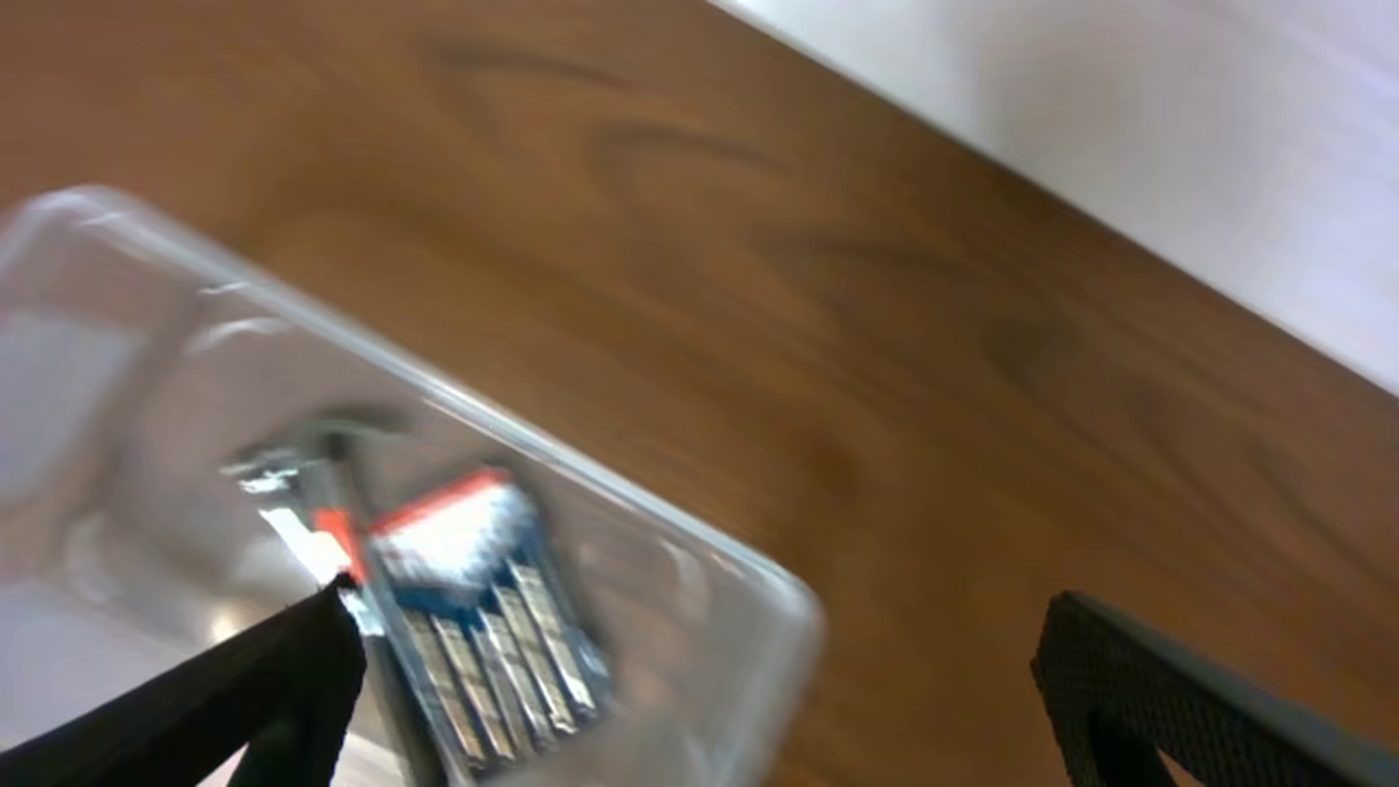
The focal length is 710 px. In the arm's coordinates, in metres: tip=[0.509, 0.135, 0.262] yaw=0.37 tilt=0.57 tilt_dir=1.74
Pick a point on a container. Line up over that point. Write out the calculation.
Container: at (167, 353)
Spot straight below the gripper: (625, 528)
Gap right in the picture ≈ -0.225 m
Gap up in the picture ≈ 0.083 m
Picture right, in the arm's axes = (cos(yaw), sin(yaw)) = (cos(0.37), sin(0.37)) = (0.932, 0.362)
Picture up, in the arm's axes = (-sin(yaw), cos(yaw)) = (-0.362, 0.932)
Move = gap right × picture right + gap up × picture up = -0.225 × (0.932, 0.362) + 0.083 × (-0.362, 0.932) = (-0.240, -0.004) m
New position = tip + move = (0.509, 0.135) + (-0.240, -0.004) = (0.269, 0.131) m
Length of the move = √((-0.240)² + (-0.004)²) = 0.240 m
Lined up to begin with (within 0.02 m)? 0.240 ≥ 0.02, so no
